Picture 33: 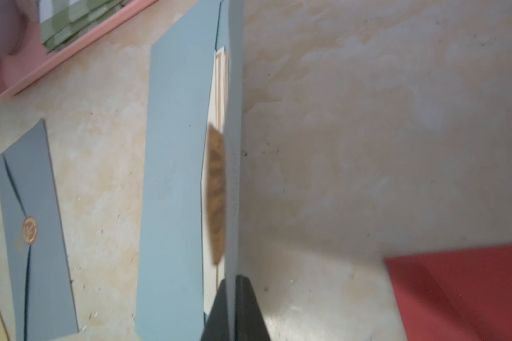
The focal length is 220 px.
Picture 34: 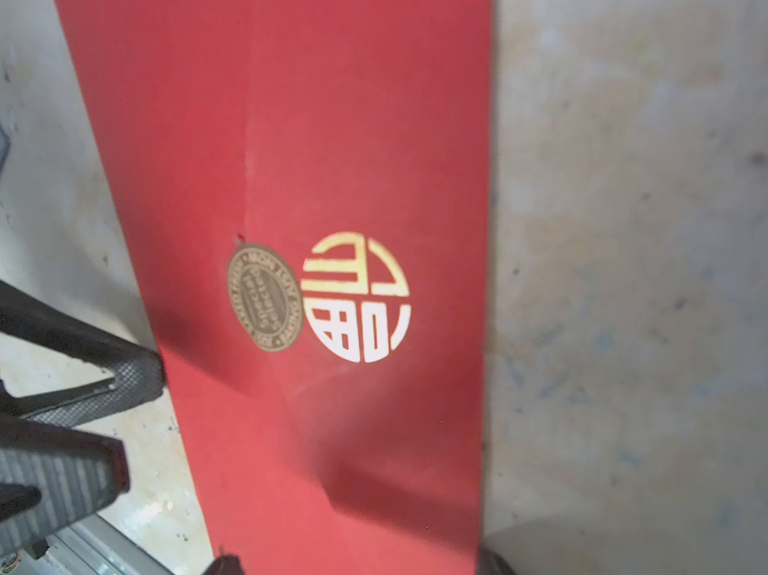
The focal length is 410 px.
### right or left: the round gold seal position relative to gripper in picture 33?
left

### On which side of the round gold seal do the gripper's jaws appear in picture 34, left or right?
right

